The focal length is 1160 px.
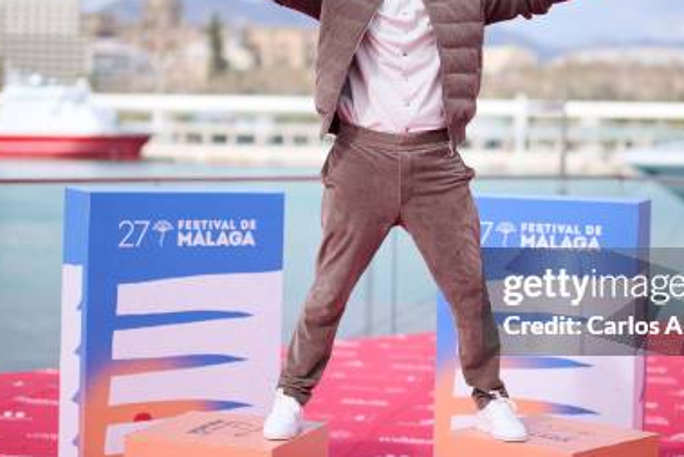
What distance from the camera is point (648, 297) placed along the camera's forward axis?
3664 mm

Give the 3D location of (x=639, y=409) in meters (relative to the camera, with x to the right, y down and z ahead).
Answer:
(0.95, 0.57, 3.67)

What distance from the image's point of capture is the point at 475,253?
9.60ft

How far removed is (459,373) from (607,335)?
18.9 inches

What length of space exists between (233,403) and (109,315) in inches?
19.8

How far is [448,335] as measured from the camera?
12.1 ft

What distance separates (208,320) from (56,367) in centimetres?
287

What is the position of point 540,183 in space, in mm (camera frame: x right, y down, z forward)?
(1546, -351, 8952)

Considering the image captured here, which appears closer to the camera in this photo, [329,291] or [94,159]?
[329,291]

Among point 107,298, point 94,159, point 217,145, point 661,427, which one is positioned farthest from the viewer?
point 217,145

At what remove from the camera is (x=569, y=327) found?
360cm

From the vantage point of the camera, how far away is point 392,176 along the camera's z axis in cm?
288

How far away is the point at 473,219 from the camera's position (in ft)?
9.66

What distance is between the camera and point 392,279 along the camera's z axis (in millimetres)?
7671

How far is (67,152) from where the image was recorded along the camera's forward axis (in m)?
37.6

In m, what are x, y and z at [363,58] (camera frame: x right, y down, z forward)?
(0.05, -0.43, 2.93)

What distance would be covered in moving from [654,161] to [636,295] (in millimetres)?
15283

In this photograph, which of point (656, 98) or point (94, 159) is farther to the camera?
point (656, 98)

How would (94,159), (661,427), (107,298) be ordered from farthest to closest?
1. (94,159)
2. (661,427)
3. (107,298)

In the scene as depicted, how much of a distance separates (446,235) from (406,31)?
0.53 m

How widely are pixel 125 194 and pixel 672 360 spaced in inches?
165

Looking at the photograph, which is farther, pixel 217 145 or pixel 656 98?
pixel 217 145

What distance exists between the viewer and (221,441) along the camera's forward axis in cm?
276
